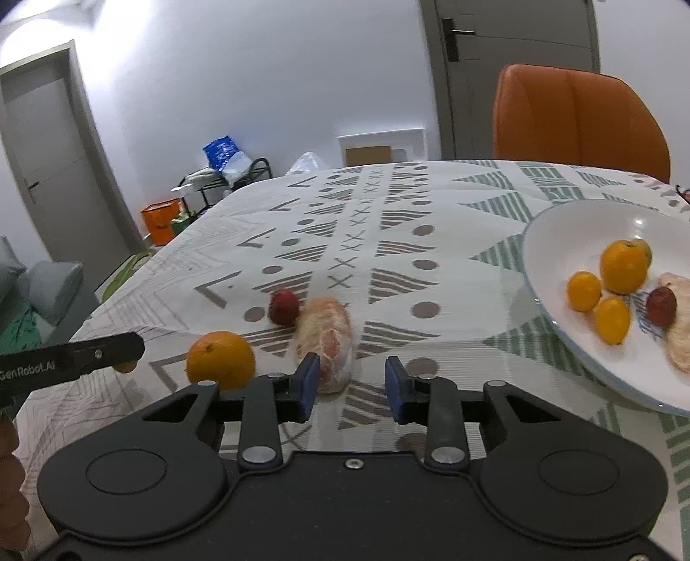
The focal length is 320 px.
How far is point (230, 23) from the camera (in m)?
1.251
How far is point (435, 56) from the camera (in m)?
1.214
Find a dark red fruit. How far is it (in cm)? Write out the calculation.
Pixel: (283, 308)
Endpoints: (280, 325), (288, 289)
Apparent size = sqrt((288 - 280)^2 + (325 - 289)^2) = 37 px
Actual size: about 2.5 cm
Distance = focal length * actual size / apparent size = 320 * 2.5 / 37 = 21.6 cm
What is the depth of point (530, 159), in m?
0.536
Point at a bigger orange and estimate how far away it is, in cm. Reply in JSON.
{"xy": [221, 357], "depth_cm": 16.4}
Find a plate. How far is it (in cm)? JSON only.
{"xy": [564, 242], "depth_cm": 19.8}
